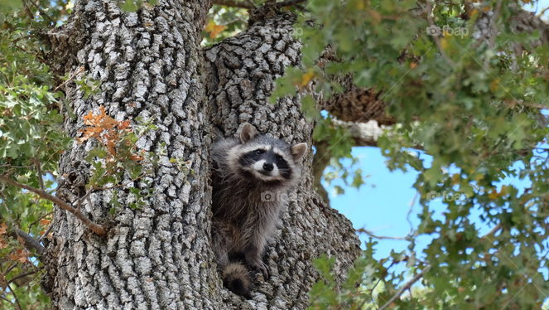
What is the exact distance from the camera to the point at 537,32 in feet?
22.2

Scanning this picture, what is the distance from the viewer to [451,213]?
21.7ft

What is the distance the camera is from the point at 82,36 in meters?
11.2

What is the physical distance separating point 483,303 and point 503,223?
0.44 metres

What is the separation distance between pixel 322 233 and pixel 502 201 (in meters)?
5.89

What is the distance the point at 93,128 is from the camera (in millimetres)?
8528

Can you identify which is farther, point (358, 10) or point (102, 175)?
point (102, 175)

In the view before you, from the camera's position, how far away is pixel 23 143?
332 inches

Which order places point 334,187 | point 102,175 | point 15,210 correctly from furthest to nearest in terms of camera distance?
point 334,187 > point 15,210 > point 102,175

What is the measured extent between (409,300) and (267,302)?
3.70 meters

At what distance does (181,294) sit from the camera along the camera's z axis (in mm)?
8794

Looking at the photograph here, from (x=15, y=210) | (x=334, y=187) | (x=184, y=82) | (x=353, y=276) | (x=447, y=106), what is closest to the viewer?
(x=447, y=106)

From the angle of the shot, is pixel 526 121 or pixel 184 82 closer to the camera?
pixel 526 121

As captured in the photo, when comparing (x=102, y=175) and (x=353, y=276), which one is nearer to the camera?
(x=353, y=276)

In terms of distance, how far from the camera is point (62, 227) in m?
9.67

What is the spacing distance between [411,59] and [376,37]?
339cm

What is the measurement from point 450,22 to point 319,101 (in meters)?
2.33

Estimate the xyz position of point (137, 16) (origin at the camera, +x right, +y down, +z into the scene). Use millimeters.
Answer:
(-929, -937, 11100)

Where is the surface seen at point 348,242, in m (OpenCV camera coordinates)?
(0.58, 0.68, 12.76)

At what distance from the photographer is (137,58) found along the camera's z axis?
10.7 metres

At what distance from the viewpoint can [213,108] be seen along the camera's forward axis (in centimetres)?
1293

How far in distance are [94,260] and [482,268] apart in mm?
3141

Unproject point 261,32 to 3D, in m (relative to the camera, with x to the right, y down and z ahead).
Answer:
(-0.11, -1.02, 13.70)
